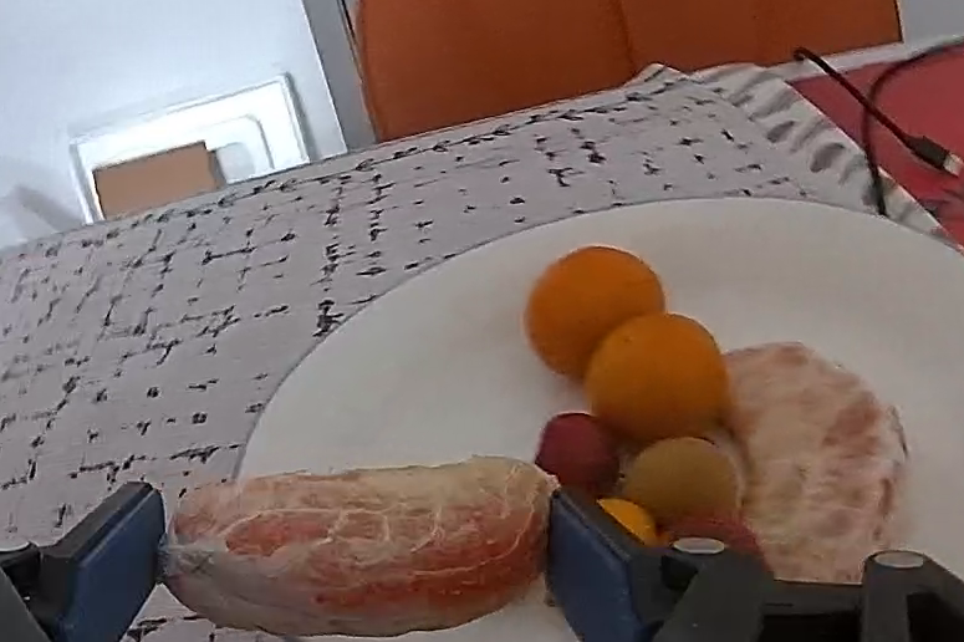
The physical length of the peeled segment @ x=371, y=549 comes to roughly 52 millimetres.
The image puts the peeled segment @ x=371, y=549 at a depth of 116 millimetres.
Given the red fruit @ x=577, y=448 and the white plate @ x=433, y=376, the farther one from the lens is the white plate.
